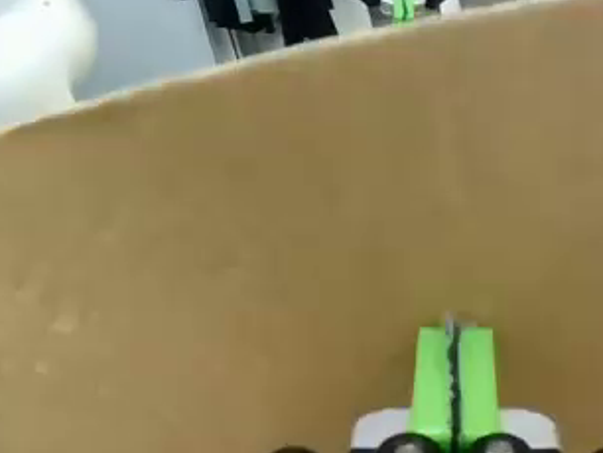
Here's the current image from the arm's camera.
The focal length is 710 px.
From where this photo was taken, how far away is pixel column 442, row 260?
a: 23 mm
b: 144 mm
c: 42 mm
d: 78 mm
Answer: b
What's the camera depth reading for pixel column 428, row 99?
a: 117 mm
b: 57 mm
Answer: a
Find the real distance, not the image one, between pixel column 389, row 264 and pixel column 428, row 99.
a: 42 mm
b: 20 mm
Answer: a
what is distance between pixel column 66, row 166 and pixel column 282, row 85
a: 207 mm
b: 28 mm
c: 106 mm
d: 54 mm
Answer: d
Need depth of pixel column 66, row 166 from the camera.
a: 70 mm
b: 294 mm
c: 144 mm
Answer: c
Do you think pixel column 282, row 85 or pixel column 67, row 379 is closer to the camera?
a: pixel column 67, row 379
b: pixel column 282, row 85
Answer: b
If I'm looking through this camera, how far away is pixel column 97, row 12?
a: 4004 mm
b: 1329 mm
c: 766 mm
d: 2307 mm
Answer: a
